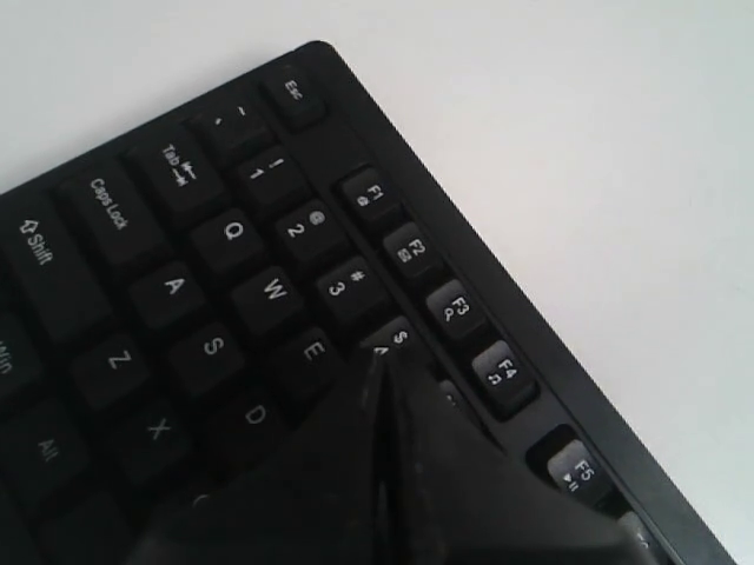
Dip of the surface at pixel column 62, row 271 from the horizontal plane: 3 deg
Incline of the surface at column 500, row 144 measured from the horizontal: 0 deg
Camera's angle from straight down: 19 deg
